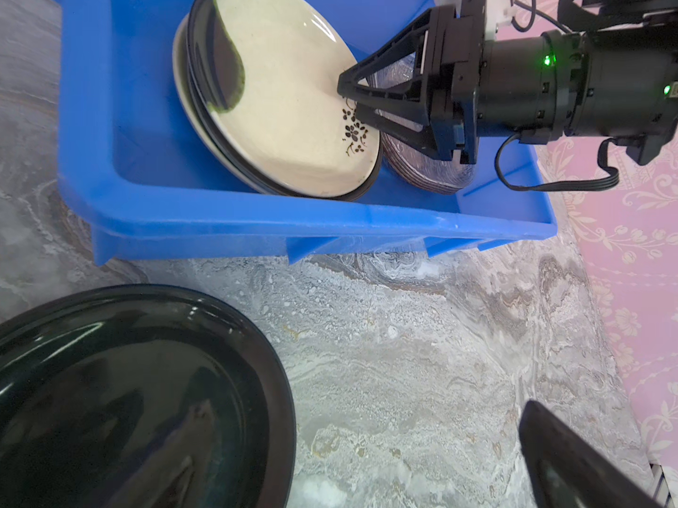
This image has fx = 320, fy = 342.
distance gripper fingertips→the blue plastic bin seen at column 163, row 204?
roughly 86 millimeters
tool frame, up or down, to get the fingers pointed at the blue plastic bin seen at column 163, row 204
up
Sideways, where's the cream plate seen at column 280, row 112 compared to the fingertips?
62 millimeters left
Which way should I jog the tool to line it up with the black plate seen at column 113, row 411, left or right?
left
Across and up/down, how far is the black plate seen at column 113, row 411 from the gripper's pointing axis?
112 millimeters left and 39 millimeters down
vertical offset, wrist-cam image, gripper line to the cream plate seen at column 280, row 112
61 millimeters up
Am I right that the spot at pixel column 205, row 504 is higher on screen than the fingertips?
no
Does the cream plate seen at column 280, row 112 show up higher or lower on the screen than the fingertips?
higher
